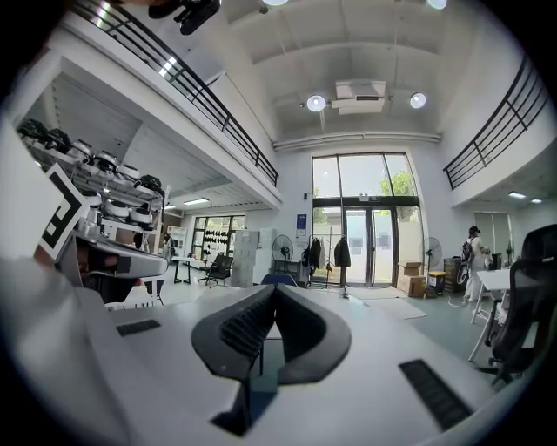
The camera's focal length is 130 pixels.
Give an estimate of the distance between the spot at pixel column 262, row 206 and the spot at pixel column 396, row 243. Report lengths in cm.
451.1 cm or so.
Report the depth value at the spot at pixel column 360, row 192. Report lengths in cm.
Around 375.7 cm.
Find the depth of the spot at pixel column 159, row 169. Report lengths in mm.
About 2399 mm from the camera.
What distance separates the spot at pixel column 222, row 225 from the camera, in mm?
Maybe 5534 mm.
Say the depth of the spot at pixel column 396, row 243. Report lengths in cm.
Maybe 309.3 cm.
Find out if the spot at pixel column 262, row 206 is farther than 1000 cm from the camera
no
